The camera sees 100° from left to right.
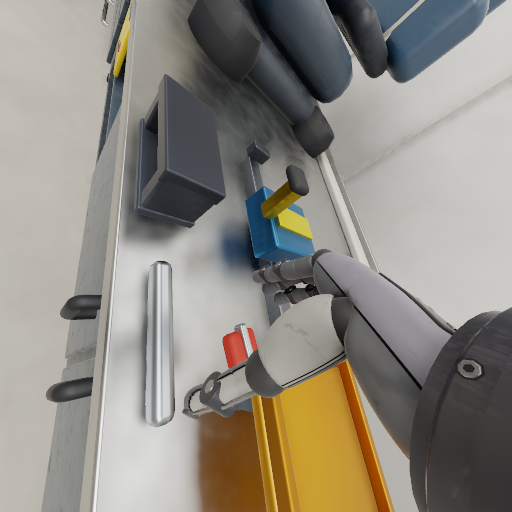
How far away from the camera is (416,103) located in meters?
1.391

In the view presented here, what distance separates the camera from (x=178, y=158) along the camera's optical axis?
202mm

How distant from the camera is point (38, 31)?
1205mm

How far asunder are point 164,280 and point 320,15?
0.821 metres

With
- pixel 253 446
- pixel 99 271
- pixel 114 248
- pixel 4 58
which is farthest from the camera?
pixel 4 58

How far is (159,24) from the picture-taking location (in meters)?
0.420

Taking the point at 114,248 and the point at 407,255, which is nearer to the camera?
the point at 114,248

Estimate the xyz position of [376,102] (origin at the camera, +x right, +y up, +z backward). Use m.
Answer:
(0.886, 1.128, -1.576)

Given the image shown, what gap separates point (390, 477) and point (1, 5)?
95.73 inches

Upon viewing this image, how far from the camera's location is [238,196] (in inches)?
15.37

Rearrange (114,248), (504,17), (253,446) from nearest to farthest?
(114,248) < (253,446) < (504,17)

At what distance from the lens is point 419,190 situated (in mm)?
1303

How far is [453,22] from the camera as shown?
2.078 feet

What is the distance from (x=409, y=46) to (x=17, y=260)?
5.085 ft

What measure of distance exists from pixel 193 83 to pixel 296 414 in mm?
570

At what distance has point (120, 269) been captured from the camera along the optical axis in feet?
0.665

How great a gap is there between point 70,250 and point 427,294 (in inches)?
70.75

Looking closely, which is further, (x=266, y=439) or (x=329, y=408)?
(x=329, y=408)

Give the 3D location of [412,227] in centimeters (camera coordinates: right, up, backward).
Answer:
(94.6, 17.2, -129.6)

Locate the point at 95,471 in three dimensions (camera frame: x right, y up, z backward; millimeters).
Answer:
(-108, -146, -145)

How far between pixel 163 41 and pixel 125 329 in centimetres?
52.4

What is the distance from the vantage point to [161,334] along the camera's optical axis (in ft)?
0.611

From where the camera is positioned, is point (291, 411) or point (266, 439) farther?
point (291, 411)
